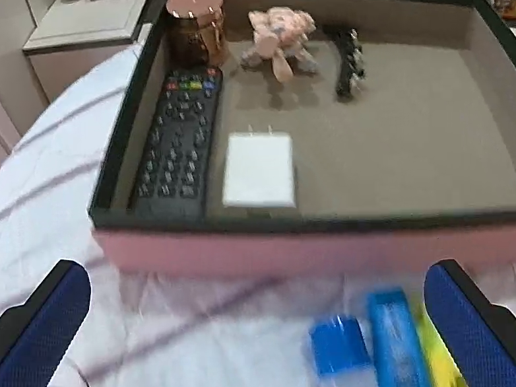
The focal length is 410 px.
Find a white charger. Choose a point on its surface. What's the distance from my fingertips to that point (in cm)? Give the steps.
Where the fingertips would meet: at (252, 252), depth ~ 13.1 cm
White charger: at (260, 170), depth ~ 22.7 cm
Forward = object depth - fingertip depth = 22.7 - 13.1 = 9.6 cm
Right of the fingertips ~ 0.4 cm
Down from the fingertips ~ -2.1 cm
Distance = sqrt(forward**2 + right**2 + down**2) = sqrt(9.6**2 + 0.4**2 + (-2.1)**2) = 9.8 cm
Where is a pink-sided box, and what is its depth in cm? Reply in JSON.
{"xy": [330, 249], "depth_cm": 18.4}
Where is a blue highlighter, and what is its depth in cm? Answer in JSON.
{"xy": [401, 379], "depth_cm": 16.0}
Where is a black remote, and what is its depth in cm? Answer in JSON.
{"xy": [179, 148], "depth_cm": 24.9}
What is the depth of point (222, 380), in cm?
17.4
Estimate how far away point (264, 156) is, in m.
0.233
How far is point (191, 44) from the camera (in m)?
0.307
